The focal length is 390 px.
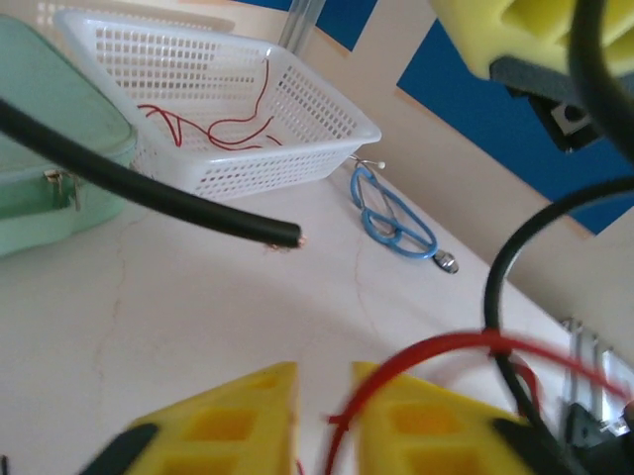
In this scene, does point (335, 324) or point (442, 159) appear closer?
point (335, 324)

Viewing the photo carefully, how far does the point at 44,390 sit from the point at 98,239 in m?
0.14

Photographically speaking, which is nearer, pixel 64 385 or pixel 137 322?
pixel 64 385

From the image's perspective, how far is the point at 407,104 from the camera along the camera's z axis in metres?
0.70

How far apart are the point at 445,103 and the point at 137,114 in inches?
20.34

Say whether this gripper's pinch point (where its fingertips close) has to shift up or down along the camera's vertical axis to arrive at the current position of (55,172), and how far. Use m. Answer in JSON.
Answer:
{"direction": "up", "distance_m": 0.082}

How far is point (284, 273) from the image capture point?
1.414ft

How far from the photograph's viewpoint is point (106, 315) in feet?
1.02

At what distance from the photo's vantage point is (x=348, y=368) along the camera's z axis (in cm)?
37.8

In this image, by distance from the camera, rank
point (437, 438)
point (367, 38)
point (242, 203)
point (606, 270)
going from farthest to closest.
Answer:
point (367, 38)
point (606, 270)
point (242, 203)
point (437, 438)

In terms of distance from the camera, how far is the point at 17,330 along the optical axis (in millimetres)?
275

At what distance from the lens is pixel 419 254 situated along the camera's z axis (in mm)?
546

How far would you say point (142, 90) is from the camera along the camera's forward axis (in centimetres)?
51.3

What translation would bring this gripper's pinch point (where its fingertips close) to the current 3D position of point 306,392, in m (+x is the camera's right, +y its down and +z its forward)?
(-0.011, 0.101, 0.247)

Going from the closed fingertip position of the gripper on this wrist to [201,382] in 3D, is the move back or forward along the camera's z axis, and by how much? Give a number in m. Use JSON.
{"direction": "forward", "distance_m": 0.213}

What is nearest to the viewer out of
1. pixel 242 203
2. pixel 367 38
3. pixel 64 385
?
pixel 64 385

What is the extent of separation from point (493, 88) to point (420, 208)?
23.9 centimetres

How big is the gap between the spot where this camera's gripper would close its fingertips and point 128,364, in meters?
0.25

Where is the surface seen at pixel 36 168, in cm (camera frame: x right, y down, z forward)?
(-19.9, -4.8, 27.2)

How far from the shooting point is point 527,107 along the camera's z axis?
60.3cm

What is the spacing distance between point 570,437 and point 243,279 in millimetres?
412

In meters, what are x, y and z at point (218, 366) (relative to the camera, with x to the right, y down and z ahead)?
(-0.082, 0.108, 0.322)

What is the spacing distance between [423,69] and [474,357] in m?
0.48

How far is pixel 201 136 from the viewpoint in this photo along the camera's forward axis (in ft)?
1.76

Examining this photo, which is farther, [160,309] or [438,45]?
[438,45]

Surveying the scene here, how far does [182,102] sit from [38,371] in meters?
0.42

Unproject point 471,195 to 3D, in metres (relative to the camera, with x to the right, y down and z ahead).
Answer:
(0.272, -0.074, 0.689)
